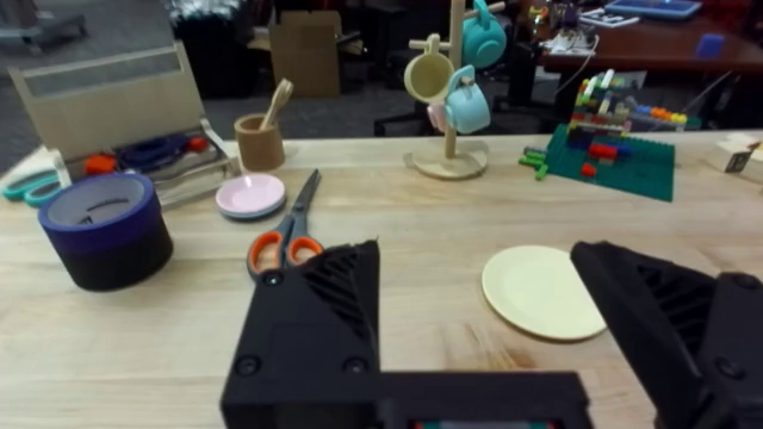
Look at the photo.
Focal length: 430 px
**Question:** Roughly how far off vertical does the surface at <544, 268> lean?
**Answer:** 89 deg.

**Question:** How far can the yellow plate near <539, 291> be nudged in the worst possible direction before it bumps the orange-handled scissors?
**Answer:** 16 cm.

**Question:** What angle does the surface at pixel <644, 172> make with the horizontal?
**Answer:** 1 deg.

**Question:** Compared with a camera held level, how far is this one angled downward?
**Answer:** 36 deg.

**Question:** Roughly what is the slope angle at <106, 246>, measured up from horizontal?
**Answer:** 90 deg.

